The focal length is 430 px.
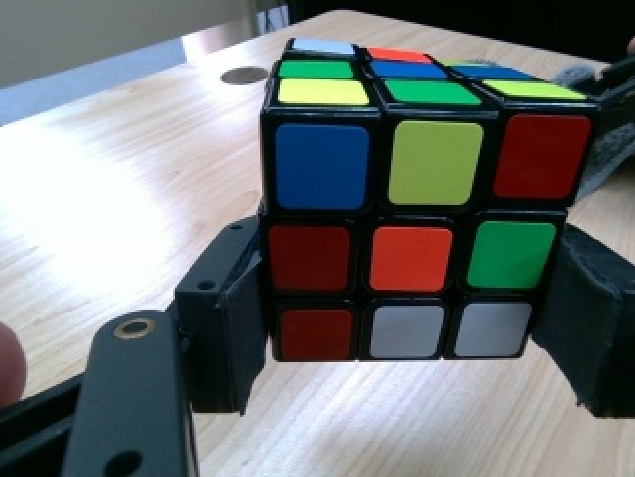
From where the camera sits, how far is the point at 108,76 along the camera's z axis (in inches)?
59.61

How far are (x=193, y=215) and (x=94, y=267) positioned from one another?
0.203 feet

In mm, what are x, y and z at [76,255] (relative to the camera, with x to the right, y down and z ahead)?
(-136, 10, 256)

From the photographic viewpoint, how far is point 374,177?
0.251ft

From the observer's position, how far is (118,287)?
23.4 centimetres

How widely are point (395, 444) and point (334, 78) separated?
135 millimetres

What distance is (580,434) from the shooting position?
0.156 m

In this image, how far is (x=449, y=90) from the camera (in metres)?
0.080

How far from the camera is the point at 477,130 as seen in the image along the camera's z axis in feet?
0.235

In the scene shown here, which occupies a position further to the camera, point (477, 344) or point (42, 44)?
point (42, 44)

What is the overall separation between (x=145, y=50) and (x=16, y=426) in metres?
1.746

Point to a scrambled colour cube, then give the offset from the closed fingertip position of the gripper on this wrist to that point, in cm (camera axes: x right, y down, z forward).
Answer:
(419,199), offset (0.0, -1.5, -3.4)

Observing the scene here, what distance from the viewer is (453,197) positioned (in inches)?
3.07

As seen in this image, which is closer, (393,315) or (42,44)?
(393,315)

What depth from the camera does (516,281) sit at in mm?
86

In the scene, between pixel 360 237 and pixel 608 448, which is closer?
pixel 360 237

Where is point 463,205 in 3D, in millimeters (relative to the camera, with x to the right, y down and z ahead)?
(27, -6, 79)

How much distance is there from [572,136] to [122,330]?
0.274 feet
